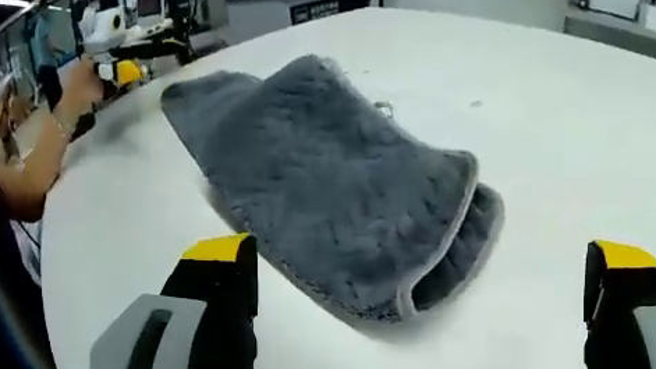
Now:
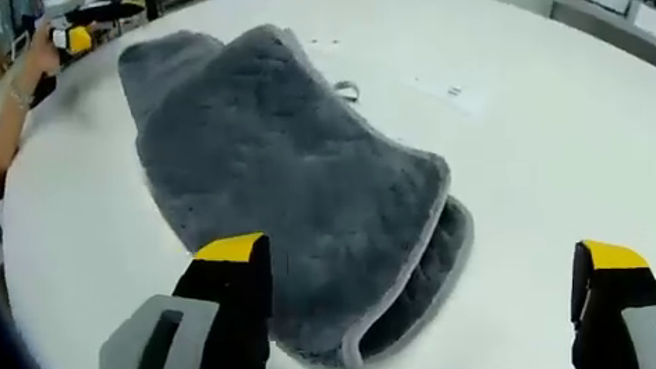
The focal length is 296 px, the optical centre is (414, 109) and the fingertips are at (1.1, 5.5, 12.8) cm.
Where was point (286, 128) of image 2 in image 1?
[334, 138]
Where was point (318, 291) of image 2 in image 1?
[371, 262]
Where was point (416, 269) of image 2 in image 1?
[456, 238]
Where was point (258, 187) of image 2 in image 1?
[312, 186]
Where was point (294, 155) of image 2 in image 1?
[343, 159]
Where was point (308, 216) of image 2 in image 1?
[358, 205]
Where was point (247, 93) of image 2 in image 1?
[297, 112]
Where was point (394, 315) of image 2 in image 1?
[440, 277]
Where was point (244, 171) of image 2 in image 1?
[299, 175]
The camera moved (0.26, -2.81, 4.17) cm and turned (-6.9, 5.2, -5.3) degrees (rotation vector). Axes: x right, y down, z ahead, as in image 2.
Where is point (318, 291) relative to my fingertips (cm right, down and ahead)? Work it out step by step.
In image 1: (371, 262)
Lens distortion: too large to triangulate
Estimated depth ≈ 13.6 cm
Right of the camera ≈ -5.4 cm
Down from the camera ≈ 10.2 cm
Offset = (right, down, depth) - fingertips = (-5.4, 10.2, 13.6) - (1.1, 5.5, 12.8) = (-6.5, 4.7, 0.8) cm
Between the fingers? no
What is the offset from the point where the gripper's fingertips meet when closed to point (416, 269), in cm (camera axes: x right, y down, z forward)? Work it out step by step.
In image 1: (456, 238)
Lens distortion: too large to triangulate
Estimated depth ≈ 16.5 cm
Right of the camera ≈ 0.1 cm
Down from the camera ≈ 10.0 cm
Offset = (right, down, depth) - fingertips = (0.1, 10.0, 16.5) - (1.1, 5.5, 12.8) = (-1.0, 4.5, 3.7) cm
Between the fingers? no
